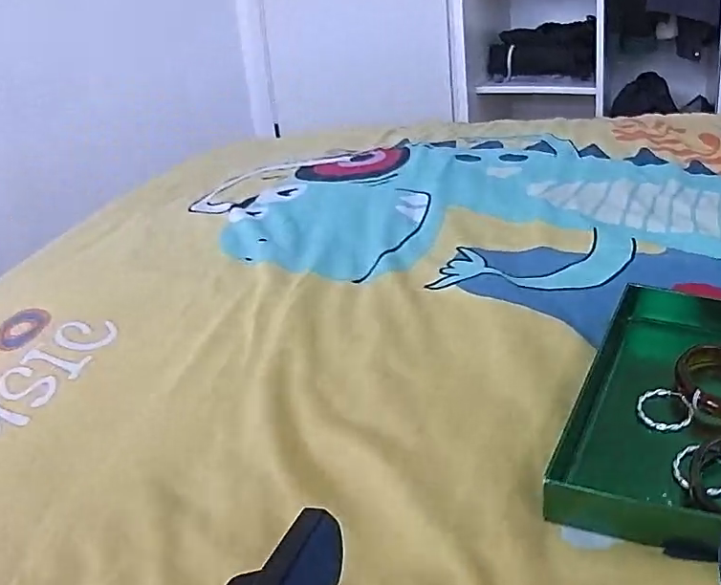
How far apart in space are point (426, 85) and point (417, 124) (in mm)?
1063

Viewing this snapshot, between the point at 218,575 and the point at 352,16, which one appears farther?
the point at 352,16

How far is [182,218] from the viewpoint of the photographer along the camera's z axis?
0.882 metres

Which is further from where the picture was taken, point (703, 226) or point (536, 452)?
point (703, 226)

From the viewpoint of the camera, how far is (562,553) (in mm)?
273

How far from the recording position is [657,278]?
48.3cm

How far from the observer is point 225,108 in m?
2.458

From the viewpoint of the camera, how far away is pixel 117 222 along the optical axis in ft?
3.170

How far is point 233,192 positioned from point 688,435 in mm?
804

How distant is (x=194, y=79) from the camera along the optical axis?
2.267 metres

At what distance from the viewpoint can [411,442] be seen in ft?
1.216

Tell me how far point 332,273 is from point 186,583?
0.352m

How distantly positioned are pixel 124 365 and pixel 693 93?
172.9 cm

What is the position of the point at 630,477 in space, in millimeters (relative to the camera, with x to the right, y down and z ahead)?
(154, 107, 303)

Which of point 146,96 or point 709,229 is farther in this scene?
point 146,96

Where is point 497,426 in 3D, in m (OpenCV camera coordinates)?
(0.087, 0.087, 0.366)

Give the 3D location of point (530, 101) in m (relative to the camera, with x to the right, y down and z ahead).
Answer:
(0.490, -0.595, 1.692)

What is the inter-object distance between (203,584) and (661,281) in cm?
43.8

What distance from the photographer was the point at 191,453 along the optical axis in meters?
0.405

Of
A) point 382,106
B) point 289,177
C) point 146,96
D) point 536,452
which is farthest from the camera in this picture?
point 382,106

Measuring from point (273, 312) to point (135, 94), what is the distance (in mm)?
1822

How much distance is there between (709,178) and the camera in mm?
696

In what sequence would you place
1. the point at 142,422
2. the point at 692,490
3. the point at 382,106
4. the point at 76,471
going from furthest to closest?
the point at 382,106, the point at 142,422, the point at 76,471, the point at 692,490
